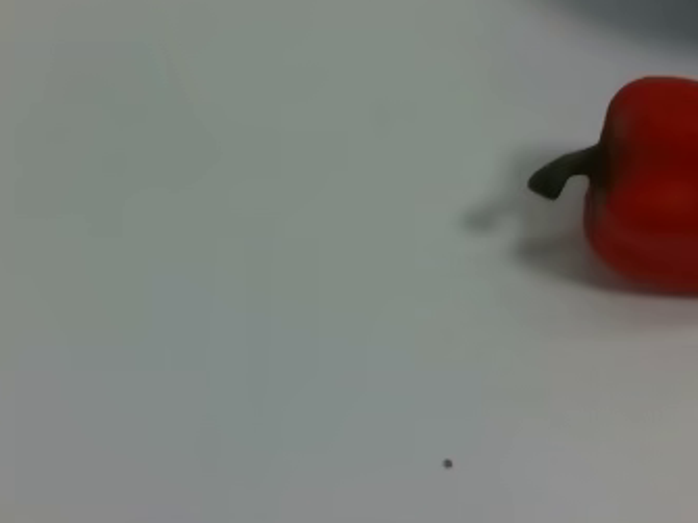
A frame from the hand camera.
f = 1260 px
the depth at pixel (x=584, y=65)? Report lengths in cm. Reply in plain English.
The distance between the lens and pixel (x=584, y=65) is 53.6 cm.

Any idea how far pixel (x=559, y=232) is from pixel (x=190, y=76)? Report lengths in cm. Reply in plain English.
From pixel (x=559, y=232) to pixel (x=190, y=76) it is 17.0 cm.

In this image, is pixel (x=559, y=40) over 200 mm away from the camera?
Yes.

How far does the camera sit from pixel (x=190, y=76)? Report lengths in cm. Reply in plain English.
Measured from the camera, pixel (x=190, y=76) is 53.6 cm away.

